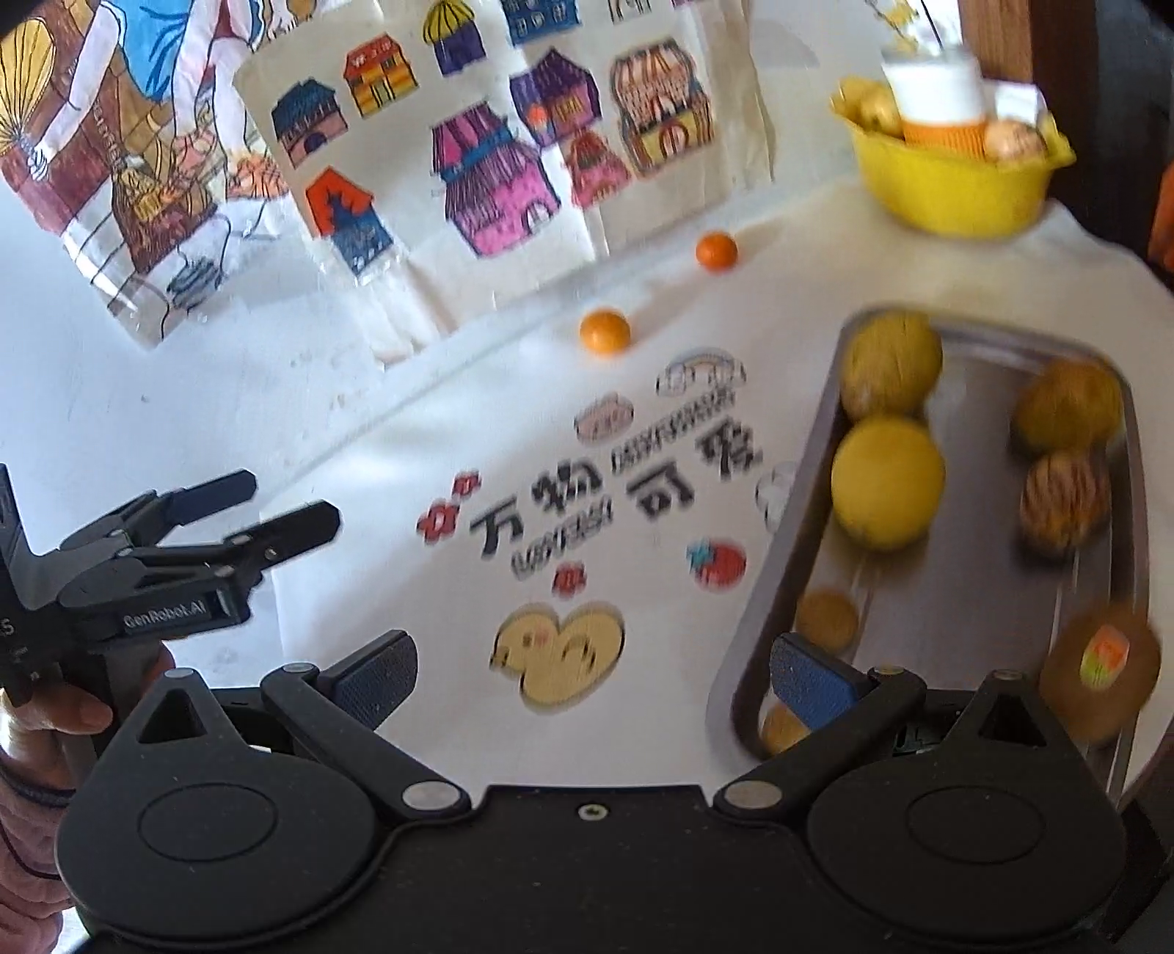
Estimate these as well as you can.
Operator: Suppose the image is cut in two down the middle and only the right piece is saved. Is the part of the metal tray seen at (955,607) in the saved piece?
Robot: yes
Operator: If the tan round fruit seen at (890,369) is tapped gently on its right side as the camera sees it, so it shifts a bit, are the small orange seen at (605,332) and the tan round fruit seen at (890,369) further apart or closer together afterwards?
Robot: closer together
Operator: Consider two claims. First: the small orange seen at (605,332) is farther from the lens than the tan round fruit seen at (890,369). Second: the tan round fruit seen at (890,369) is farther from the lens than the small orange seen at (605,332). Which one is wrong, the first claim or the second claim?
Robot: the second claim
Operator: Pulled directly away from the camera, would the tan round fruit seen at (890,369) lead the way ahead of the small orange seen at (605,332)?
Robot: no
